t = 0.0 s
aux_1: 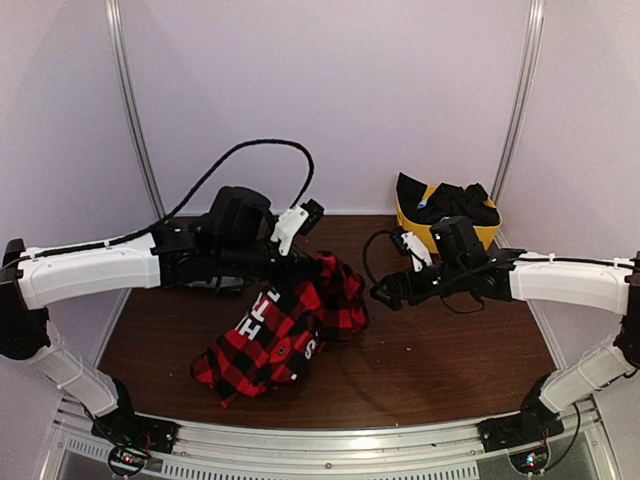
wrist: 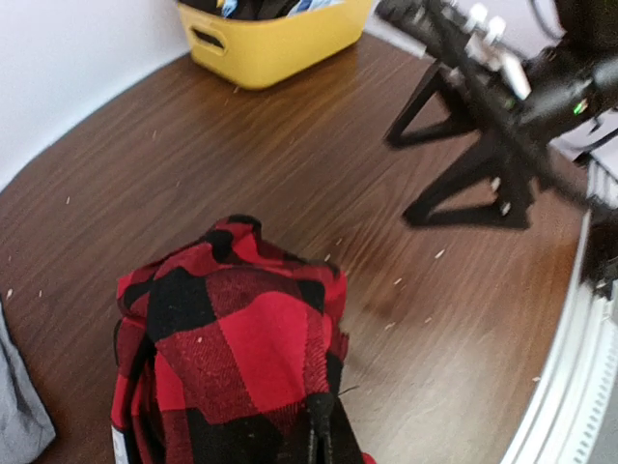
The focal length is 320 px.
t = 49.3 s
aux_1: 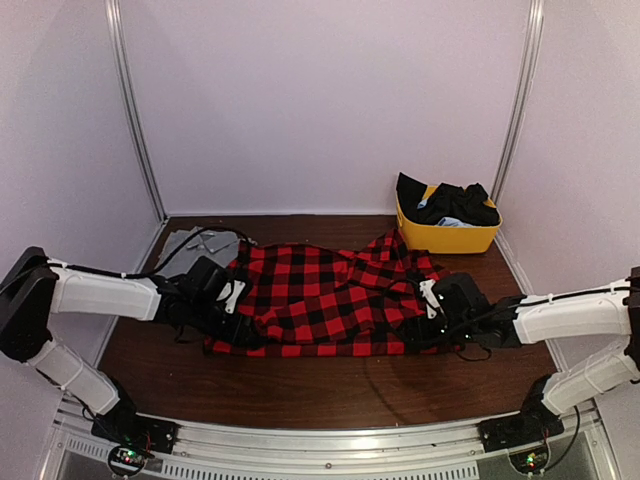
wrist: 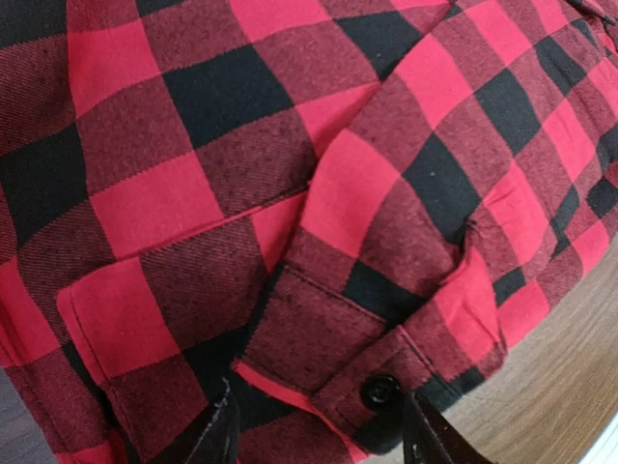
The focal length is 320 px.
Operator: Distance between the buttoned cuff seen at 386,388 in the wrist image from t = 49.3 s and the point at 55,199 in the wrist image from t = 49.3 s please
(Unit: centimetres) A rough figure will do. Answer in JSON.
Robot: {"answer_cm": 13}
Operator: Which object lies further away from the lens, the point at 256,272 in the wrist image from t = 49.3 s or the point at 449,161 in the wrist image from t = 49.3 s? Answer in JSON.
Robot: {"answer": "point at 449,161 in the wrist image from t = 49.3 s"}
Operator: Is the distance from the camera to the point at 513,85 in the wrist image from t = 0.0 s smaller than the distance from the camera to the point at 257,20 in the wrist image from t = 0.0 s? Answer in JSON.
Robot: {"answer": true}
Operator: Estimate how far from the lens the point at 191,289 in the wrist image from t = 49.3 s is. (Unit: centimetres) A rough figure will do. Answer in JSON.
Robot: {"answer_cm": 10}
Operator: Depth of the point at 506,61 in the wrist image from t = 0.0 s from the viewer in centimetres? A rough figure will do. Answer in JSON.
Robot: {"answer_cm": 15}
